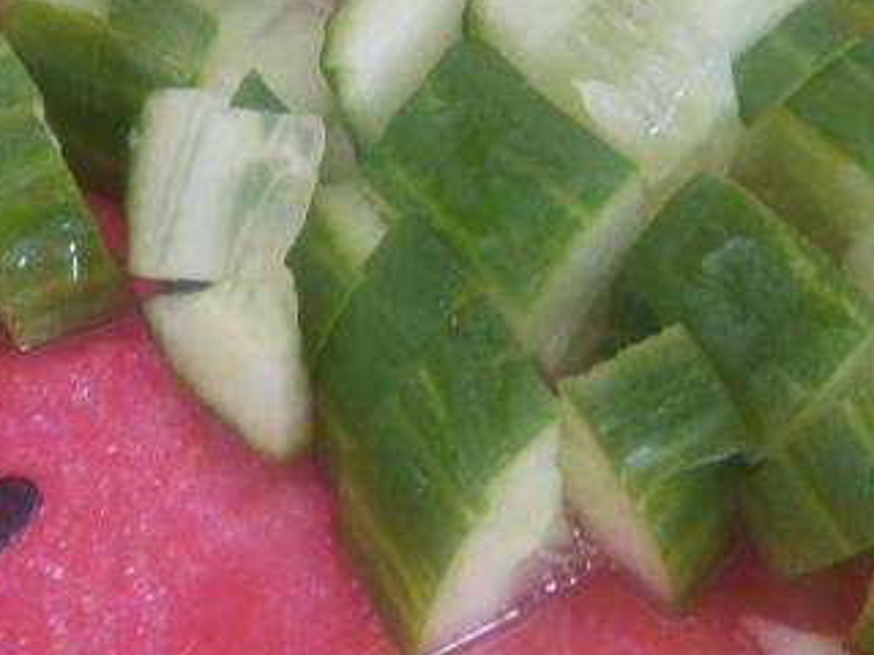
viewer distance to the chopped cucumber piece at (512, 192) (centimeters)	22.4
the cucumber slice with dark green peel at (449, 481) z-depth (centimeters)	21.9
